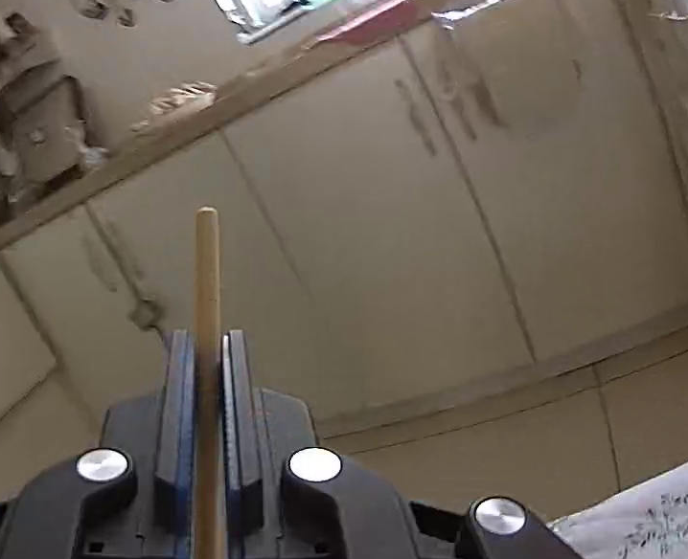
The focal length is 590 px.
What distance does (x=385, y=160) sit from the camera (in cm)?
100.0

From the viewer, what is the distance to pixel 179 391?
9.7 centimetres

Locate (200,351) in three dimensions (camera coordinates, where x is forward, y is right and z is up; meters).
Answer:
(0.117, -0.029, -0.015)

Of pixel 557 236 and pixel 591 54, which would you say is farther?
pixel 557 236

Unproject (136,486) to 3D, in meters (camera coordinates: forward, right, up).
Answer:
(0.078, -0.028, -0.031)

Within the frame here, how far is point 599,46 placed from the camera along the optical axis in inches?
33.00

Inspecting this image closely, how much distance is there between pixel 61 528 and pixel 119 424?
1.03 inches

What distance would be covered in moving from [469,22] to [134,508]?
2.617 ft

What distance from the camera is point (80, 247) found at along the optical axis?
3.958 feet

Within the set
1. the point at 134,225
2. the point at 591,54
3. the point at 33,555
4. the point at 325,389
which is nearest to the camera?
the point at 33,555

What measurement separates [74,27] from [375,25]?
1100 millimetres

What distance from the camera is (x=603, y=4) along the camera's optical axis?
2.647 feet

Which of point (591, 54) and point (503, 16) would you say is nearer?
point (503, 16)

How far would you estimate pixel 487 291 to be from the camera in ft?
3.523

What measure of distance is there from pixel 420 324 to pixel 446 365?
10.9 centimetres

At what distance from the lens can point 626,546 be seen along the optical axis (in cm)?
32.4

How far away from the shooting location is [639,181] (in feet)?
3.015

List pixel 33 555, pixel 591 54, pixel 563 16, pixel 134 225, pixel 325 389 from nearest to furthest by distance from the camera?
pixel 33 555, pixel 563 16, pixel 591 54, pixel 134 225, pixel 325 389

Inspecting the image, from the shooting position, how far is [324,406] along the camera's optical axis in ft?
4.185

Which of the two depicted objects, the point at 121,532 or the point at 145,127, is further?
the point at 145,127

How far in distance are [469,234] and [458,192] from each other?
0.080 meters

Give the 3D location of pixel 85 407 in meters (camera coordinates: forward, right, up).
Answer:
(1.435, -0.667, -0.356)

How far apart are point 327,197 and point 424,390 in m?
0.452
